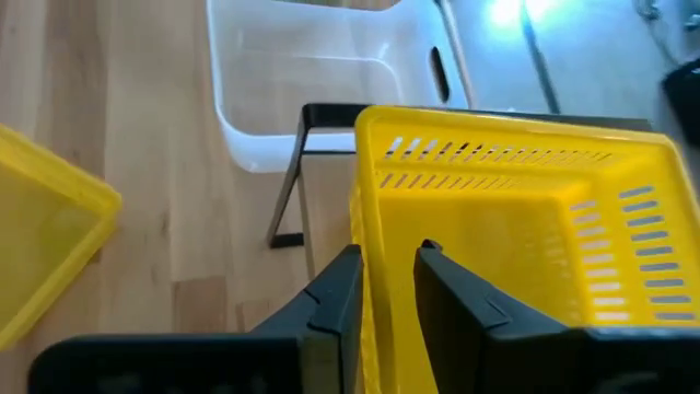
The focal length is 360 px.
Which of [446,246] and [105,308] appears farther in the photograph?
[105,308]

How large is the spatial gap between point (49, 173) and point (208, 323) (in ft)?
0.47

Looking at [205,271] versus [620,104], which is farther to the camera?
[620,104]

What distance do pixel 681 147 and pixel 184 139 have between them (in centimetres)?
270.4

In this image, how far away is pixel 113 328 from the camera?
24.1 cm

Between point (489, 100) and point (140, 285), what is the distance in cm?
167.6

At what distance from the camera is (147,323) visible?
0.25 metres

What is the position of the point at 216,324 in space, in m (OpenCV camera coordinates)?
(-0.104, 0.094, 0.264)

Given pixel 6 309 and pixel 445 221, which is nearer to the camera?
pixel 445 221

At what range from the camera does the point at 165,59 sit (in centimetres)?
30.6

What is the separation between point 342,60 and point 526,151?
0.855ft

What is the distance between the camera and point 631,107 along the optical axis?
200.8cm

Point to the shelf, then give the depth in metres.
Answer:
(301, 164), 0.162 metres

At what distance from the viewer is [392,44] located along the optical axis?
0.40 metres

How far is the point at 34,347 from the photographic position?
0.737 ft

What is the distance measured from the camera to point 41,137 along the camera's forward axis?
0.846ft

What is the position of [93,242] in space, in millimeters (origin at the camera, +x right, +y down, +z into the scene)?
(-160, 27, 215)

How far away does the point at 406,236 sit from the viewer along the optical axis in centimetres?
16.5

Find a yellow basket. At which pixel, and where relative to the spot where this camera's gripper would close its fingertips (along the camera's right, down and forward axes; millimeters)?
[525,220], offset (80, -6, 79)
